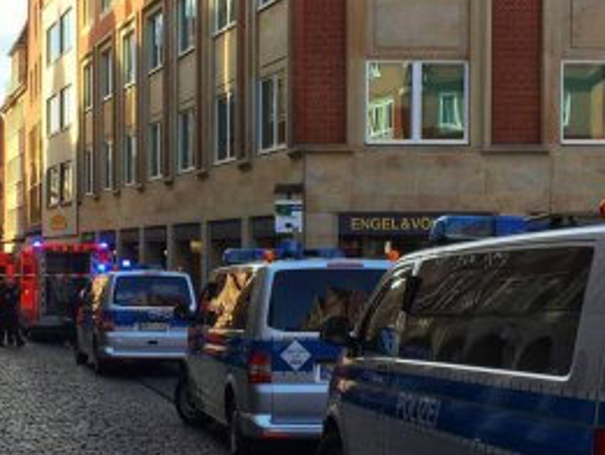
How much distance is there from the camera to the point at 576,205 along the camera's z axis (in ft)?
88.3

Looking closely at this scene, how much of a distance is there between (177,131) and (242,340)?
2505cm

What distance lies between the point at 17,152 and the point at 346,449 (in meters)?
68.9

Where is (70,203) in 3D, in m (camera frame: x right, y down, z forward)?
(-9.24, -0.98, 52.46)

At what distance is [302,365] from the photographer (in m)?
11.2

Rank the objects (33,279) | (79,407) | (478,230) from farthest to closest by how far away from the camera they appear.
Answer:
(33,279)
(79,407)
(478,230)

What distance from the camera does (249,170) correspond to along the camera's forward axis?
29.9 metres

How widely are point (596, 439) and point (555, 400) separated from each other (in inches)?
16.2

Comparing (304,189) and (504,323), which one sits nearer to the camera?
(504,323)

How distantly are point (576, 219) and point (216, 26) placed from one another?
27.3 m

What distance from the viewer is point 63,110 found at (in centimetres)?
5439

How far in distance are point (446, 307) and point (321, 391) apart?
4474 mm

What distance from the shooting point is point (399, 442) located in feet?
23.7

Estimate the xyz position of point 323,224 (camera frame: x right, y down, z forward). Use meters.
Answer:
(0.40, -0.07, 26.55)

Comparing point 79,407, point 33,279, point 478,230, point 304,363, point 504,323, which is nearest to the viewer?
point 504,323

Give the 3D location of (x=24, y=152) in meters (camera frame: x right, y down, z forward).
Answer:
(-14.53, -3.97, 68.62)

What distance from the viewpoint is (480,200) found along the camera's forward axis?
2683 centimetres

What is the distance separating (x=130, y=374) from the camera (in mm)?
23341

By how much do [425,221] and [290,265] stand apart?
15626 millimetres

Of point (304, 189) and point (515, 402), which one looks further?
point (304, 189)

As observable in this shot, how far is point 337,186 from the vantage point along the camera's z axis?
26.7m

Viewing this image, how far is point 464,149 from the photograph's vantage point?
26.8m

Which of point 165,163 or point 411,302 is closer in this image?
point 411,302
